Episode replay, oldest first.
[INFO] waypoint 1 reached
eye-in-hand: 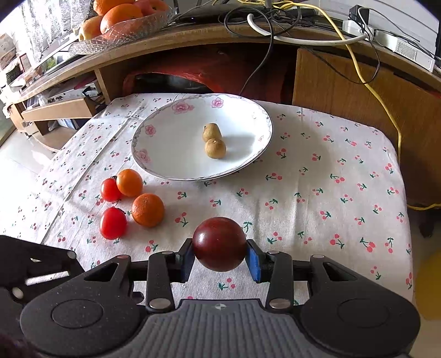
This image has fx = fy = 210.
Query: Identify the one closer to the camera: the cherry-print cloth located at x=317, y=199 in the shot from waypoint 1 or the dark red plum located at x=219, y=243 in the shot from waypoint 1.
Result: the dark red plum
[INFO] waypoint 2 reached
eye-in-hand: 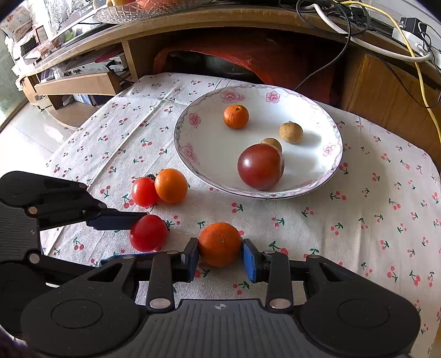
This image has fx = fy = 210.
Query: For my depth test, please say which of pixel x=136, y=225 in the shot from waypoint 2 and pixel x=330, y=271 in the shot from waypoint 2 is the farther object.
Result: pixel x=136, y=225 in the shot from waypoint 2
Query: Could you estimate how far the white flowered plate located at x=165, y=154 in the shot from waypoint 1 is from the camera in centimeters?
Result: 26.2 cm
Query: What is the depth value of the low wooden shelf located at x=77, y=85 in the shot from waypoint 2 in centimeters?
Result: 36.6 cm
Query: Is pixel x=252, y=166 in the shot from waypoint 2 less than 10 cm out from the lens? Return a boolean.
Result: false
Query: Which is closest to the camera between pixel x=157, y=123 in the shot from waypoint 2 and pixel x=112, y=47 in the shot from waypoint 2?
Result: pixel x=157, y=123 in the shot from waypoint 2
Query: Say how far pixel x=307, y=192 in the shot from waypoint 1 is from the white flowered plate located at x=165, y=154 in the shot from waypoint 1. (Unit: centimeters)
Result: 18.3 cm
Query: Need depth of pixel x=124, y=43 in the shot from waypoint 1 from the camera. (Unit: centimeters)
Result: 27.7 cm
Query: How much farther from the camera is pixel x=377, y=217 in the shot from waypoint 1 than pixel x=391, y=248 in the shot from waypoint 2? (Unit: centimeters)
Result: 2.8 cm
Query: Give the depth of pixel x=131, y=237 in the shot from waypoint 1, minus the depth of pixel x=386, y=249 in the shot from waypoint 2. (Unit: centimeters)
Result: 5.3 cm
